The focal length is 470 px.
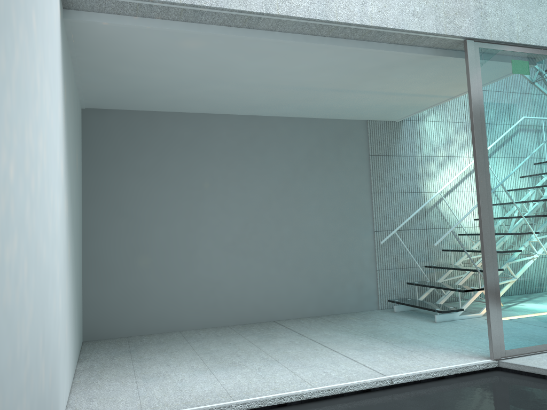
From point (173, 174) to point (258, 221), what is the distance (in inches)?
36.0

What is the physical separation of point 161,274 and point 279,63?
2159mm

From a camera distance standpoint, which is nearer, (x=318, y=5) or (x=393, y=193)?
(x=318, y=5)

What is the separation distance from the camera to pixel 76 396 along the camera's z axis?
2.57m

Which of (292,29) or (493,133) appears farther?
(493,133)

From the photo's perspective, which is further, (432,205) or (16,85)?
(432,205)

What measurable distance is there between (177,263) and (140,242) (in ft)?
1.27

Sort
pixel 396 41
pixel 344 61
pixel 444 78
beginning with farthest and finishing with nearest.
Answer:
pixel 444 78, pixel 344 61, pixel 396 41

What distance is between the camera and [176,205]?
14.2 ft

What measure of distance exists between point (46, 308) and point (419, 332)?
294 cm

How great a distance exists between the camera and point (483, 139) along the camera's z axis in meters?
3.06

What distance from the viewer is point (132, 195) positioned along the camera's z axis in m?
4.22

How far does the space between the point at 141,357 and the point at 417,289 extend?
3.03 metres

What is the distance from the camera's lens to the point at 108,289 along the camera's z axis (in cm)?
407

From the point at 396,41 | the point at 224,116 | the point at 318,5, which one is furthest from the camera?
the point at 224,116

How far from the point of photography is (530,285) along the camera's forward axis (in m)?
3.07

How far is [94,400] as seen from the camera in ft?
8.19

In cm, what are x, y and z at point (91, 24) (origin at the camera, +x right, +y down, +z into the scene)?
(-99, -89, 257)

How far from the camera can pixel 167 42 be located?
2840 mm

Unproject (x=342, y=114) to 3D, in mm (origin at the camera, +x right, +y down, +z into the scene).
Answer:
(700, -751, 4793)

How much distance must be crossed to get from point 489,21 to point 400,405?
2470mm

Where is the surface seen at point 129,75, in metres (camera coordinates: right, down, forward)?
(-1.03, -0.81, 3.39)

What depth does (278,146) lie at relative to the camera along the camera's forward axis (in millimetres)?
4727
